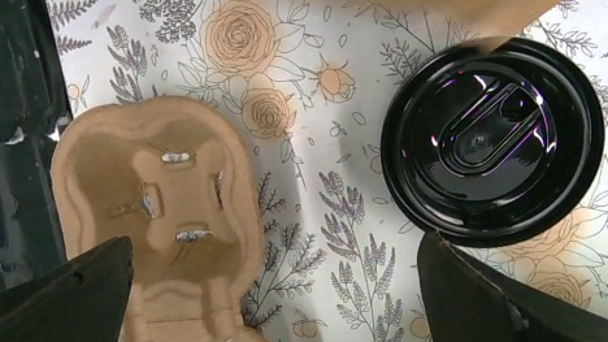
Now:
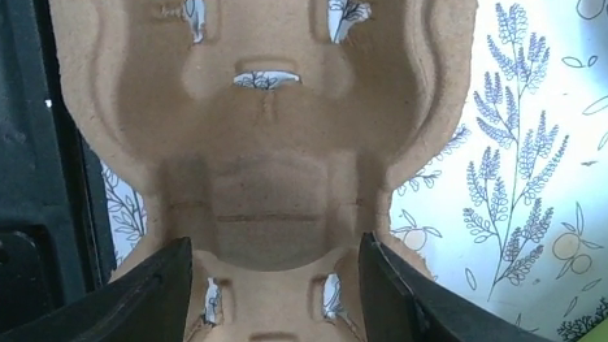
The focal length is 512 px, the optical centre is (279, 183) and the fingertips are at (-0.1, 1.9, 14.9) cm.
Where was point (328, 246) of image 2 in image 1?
[209, 335]
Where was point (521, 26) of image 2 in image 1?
[339, 184]
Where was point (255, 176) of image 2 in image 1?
[162, 295]
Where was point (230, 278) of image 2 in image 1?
out of view
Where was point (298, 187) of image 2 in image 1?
[185, 301]
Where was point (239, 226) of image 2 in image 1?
[158, 325]
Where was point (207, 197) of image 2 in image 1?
[140, 309]
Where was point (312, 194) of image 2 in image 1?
[194, 304]
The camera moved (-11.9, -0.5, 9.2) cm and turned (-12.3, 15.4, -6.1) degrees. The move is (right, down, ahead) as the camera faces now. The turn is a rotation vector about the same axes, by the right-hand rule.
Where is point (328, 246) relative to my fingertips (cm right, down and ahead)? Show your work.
Same point in image 1: (209, 335)
Lens distortion: small
Corrected for the turn = (209, 335) rotated by (12.3, -15.4, 6.1) degrees = (54, 212)
Disparity in x = 54 − 328 = -274 px
Pixels from centre = 54 − 279 = -225 px
Depth = (focal length × move right − pixels from centre × move ahead) / disparity = (512 × (-11.9) − (-225) × 9.2) / (-274) = (-6092.8 − (-2070)) / (-274) = -4022.8 / (-274) = 14.7 cm
Right of the camera = (x − centre x) × depth / focal length = (328 − 279) × 14.7 / 512 = 1.4 cm
Down from the camera = (y − centre y) × depth / focal length = (246 − 183) × 14.7 / 512 = 1.8 cm
From the fingertips = (right, down, depth) − fingertips = (1.4, 1.8, 14.7) − (-0.1, 1.9, 14.9) = (1.5, -0.1, -0.2) cm
If I closed now, would that point be between the fingertips? yes
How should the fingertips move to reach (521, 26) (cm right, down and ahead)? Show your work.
Same point in image 1: (339, 184)
Lens distortion: small
Corrected for the turn = (339, 184) rotated by (12.3, -15.4, 6.1) degrees = (206, 71)
Disparity in x = 206 − 521 = -315 px
Pixels from centre = 206 − 279 = -73 px
Depth = (focal length × move right − pixels from centre × move ahead) / disparity = (512 × (-11.9) − (-73) × 9.2) / (-315) = (-6092.8 − (-671.6)) / (-315) = -5421.2 / (-315) = 17.2 cm
Right of the camera = (x − centre x) × depth / focal length = (521 − 279) × 17.2 / 512 = 8.1 cm
Down from the camera = (y − centre y) × depth / focal length = (26 − 183) × 17.2 / 512 = -5.3 cm
From the fingertips = (right, down, depth) − fingertips = (8.1, -5.3, 17.2) − (-0.1, 1.9, 14.9) = (8.2, -7.2, 2.3) cm
If I closed now, would that point be between the fingertips? no
